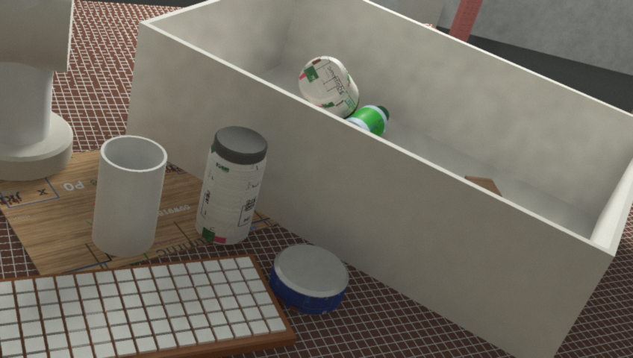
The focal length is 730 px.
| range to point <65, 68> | 805 mm |
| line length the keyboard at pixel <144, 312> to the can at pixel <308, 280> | 175 mm |
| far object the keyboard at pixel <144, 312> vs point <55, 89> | point <55, 89> |
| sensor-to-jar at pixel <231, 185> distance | 792 mm |
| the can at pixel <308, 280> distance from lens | 782 mm |
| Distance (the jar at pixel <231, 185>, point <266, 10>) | 450 mm |
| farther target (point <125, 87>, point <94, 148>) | point <125, 87> |
